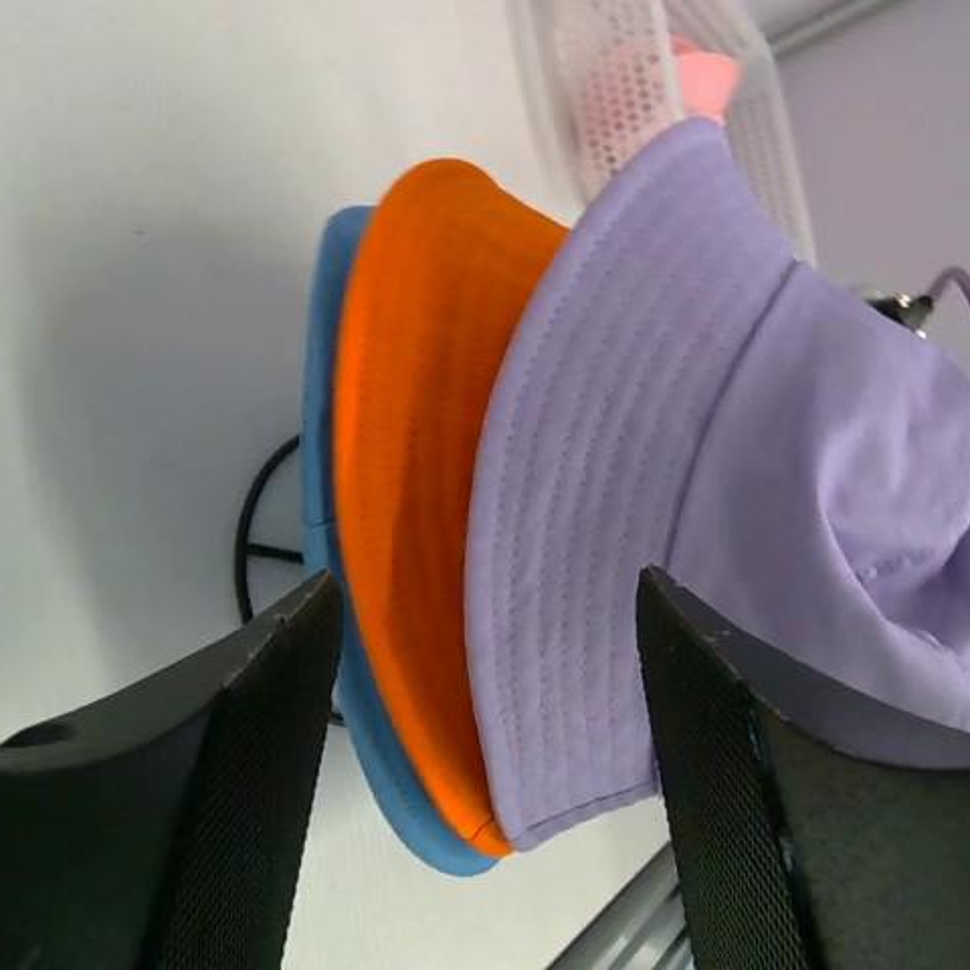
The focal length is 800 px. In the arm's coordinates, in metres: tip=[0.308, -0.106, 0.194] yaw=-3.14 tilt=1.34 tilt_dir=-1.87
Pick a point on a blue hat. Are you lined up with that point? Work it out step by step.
Blue hat: pixel (320, 405)
Where the gripper would land if it went straight down: (50, 654)
Error right in the image ≈ 0.008 m
Error up in the image ≈ 0.057 m
Image right, in the arm's axes = (cos(yaw), sin(yaw)) = (cos(-3.14), sin(-3.14)) = (-1.000, -0.002)
Image up, in the arm's axes = (-sin(yaw), cos(yaw)) = (0.002, -1.000)
Move = error right × image right + error up × image up = 0.008 × (-1.000, -0.002) + 0.057 × (0.002, -1.000) = (-0.008, -0.057) m
Target = tip + move = (0.308, -0.106) + (-0.008, -0.057) = (0.300, -0.163) m
Length of the move = √((-0.008)² + (-0.057)²) = 0.058 m
Lined up (within 0.02 m)? 0.058 ≥ 0.02, so no
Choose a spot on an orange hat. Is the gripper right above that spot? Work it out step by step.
Orange hat: pixel (419, 405)
Where the gripper would land if it went straight down: (50, 654)
Error right in the image ≈ 0.026 m
Error up in the image ≈ 0.058 m
Image right, in the arm's axes = (cos(yaw), sin(yaw)) = (cos(-3.14), sin(-3.14)) = (-1.000, -0.002)
Image up, in the arm's axes = (-sin(yaw), cos(yaw)) = (0.002, -1.000)
Move = error right × image right + error up × image up = 0.026 × (-1.000, -0.002) + 0.058 × (0.002, -1.000) = (-0.026, -0.058) m
Target = tip + move = (0.308, -0.106) + (-0.026, -0.058) = (0.282, -0.164) m
Length of the move = √((-0.026)² + (-0.058)²) = 0.064 m
Lined up (within 0.02 m)? 0.064 ≥ 0.02, so no
